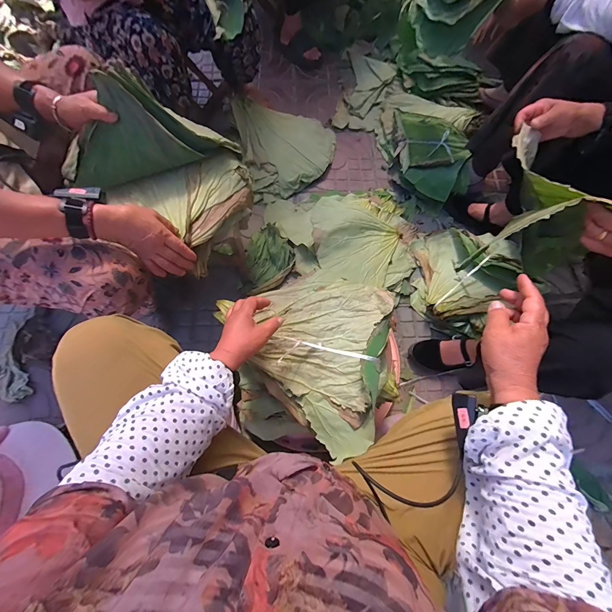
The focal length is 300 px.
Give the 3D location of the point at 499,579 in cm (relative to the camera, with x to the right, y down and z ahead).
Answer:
(17.9, 25.3, 27.6)

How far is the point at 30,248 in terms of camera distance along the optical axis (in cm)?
53.1

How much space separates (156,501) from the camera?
0.949 feet

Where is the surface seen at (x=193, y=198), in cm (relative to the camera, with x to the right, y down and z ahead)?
(-24.4, -23.2, 64.7)

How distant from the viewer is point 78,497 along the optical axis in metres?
0.28

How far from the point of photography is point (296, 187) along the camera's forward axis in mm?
1108

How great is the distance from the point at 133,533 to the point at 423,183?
115.2cm

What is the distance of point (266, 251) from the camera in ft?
3.31

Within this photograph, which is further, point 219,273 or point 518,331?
point 219,273

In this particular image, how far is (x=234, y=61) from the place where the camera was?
1.00 m

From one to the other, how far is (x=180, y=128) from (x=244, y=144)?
0.55 metres

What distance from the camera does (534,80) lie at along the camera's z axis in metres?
0.80

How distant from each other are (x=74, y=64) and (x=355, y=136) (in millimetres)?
932

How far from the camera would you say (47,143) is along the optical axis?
64.3 cm

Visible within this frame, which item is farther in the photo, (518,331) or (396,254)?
(396,254)

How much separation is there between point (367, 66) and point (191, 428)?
1.64 metres

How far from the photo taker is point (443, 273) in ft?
3.14

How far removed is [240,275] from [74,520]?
2.498 feet

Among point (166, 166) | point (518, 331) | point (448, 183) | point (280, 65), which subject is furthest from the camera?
point (280, 65)

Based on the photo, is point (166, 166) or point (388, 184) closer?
point (166, 166)

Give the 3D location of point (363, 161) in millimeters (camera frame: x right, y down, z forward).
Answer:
(230, -575, 1187)

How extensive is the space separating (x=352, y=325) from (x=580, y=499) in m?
0.43

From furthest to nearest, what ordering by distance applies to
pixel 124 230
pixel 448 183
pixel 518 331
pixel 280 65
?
pixel 280 65, pixel 448 183, pixel 124 230, pixel 518 331
